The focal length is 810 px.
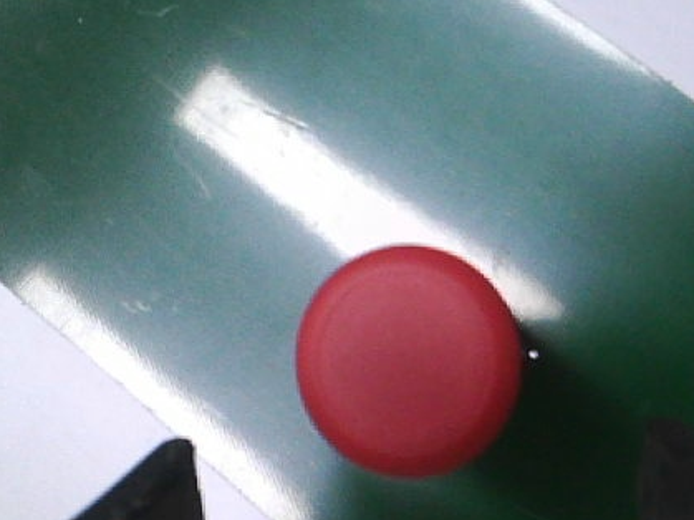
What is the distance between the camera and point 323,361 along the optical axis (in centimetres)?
13.5

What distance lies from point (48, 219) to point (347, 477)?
107 mm

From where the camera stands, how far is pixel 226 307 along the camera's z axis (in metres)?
0.22

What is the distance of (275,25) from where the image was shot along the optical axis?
22.4 cm

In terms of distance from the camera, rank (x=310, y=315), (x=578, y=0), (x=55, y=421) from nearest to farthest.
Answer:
(x=310, y=315) → (x=578, y=0) → (x=55, y=421)

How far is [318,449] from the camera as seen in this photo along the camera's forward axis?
0.21m

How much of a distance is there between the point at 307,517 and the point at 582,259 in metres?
0.10

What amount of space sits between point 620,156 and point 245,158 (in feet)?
0.32

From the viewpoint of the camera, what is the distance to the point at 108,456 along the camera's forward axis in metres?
0.29

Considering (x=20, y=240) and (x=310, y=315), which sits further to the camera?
(x=20, y=240)

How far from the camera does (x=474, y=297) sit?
0.13 metres

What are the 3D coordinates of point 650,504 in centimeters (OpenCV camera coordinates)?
(4.1, 3.3, 10.8)

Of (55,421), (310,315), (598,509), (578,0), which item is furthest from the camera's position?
(55,421)

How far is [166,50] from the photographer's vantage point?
0.753ft

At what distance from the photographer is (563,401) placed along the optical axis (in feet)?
0.65

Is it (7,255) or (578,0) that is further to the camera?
(578,0)

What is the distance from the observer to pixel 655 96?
0.20m

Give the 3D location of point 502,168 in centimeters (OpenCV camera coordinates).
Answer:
(4.0, -2.4, 20.7)

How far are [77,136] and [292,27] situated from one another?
0.218 feet

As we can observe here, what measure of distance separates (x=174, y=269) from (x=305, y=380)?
9.5cm

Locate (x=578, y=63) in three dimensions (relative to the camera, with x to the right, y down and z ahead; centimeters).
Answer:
(5.9, -5.0, 20.6)

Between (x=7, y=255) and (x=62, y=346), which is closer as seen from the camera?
(x=7, y=255)

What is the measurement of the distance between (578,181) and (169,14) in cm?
12.0
